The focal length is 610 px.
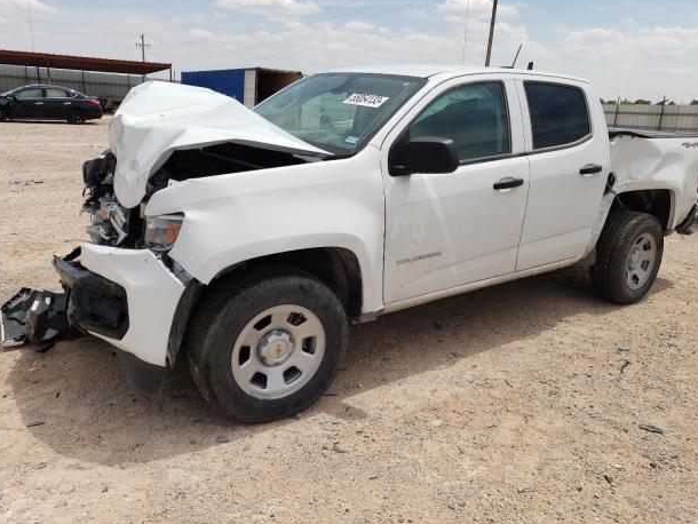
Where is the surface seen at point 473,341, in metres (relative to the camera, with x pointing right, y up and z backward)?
(0.91, -0.58, -4.47)

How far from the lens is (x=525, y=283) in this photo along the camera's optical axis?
5848mm

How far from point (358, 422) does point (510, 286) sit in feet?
9.36

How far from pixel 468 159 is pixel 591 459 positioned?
6.11 feet

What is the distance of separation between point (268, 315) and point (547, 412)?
1.71 metres

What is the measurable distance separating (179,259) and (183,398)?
1.06 meters

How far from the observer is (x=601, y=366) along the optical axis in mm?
4134

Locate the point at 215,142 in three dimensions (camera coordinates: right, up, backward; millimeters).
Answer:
(-654, 587, -3011)

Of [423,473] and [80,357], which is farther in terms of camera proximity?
[80,357]

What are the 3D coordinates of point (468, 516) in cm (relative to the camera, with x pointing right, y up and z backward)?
(51, -109, -263)

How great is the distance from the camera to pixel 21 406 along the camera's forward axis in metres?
3.33

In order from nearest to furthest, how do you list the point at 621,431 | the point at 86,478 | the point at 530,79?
1. the point at 86,478
2. the point at 621,431
3. the point at 530,79

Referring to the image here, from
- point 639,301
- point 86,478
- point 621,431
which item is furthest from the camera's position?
point 639,301

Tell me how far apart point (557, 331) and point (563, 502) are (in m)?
2.17

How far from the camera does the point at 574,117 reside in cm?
454

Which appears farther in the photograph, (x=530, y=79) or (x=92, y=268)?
(x=530, y=79)

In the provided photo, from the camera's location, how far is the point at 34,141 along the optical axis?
16.3m

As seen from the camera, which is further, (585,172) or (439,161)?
(585,172)

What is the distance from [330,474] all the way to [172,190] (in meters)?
1.53

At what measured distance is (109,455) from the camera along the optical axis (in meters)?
2.96

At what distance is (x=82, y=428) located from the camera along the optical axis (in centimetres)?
318

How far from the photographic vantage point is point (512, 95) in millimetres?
4093

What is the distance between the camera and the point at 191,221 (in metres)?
2.83
